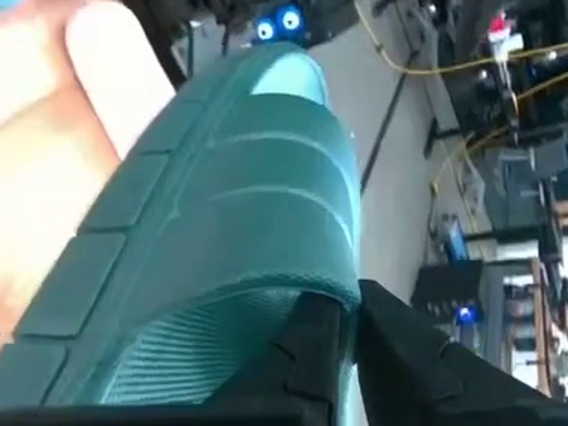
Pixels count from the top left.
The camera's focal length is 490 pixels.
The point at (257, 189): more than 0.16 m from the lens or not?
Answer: No
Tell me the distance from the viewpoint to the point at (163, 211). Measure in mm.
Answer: It's 125 mm away.
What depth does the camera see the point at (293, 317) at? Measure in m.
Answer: Roughly 0.083 m from the viewpoint.
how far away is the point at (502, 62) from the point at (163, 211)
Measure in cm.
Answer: The distance is about 430.9 cm.
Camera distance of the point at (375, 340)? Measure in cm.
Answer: The depth is 8.3 cm.
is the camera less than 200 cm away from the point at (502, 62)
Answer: No
